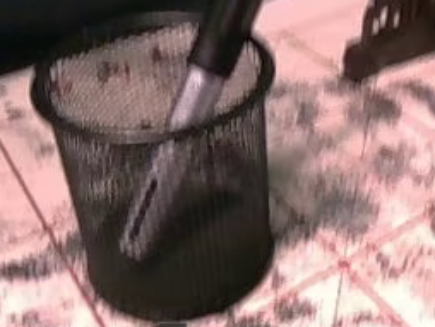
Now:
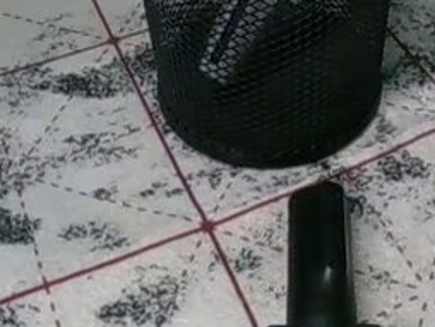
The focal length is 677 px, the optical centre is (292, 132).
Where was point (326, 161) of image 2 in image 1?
[231, 310]
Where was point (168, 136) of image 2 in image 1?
[98, 303]
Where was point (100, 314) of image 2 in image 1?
out of view
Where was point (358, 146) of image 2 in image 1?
[258, 294]
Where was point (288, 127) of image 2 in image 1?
[195, 286]
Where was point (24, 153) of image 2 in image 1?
out of view
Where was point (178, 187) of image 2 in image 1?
out of view
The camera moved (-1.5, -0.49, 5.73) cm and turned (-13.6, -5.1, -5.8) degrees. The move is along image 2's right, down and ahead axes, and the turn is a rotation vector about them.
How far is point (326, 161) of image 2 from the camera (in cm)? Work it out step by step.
In image 1: (231, 310)
Lens distortion: small
Without the rotation = (231, 310) rotated by (13.6, 5.1, 5.8) degrees = (284, 141)
Parallax in x = 284 - 326 = -42 px
Pixels from centre = 284 - 292 = -8 px
Depth = (focal length × move right - pixels from centre × move ahead) / parallax = (677 × (-1.5) - (-8) × 5.73) / (-42) = (-1015.5 - (-45.84)) / (-42) = -969.66 / (-42) = 23.1 cm
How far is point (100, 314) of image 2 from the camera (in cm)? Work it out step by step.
In image 1: out of view, so can't triangulate
Depth ≈ 19.3 cm
